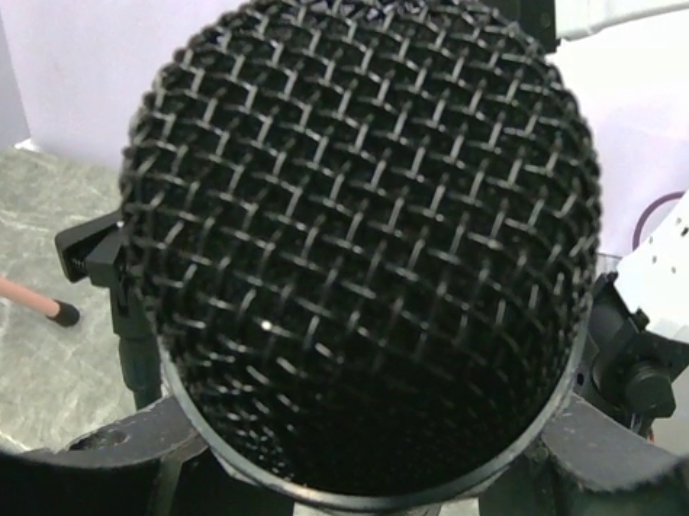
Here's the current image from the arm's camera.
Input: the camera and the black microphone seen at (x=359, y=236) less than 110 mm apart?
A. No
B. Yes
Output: B
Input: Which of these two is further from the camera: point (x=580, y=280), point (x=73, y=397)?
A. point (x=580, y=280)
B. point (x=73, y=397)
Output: B
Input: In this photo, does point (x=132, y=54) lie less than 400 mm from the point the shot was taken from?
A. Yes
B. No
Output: B
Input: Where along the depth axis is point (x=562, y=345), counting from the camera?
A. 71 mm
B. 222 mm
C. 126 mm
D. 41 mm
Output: A
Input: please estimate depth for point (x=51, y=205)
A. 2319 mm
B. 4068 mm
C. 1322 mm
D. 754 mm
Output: D
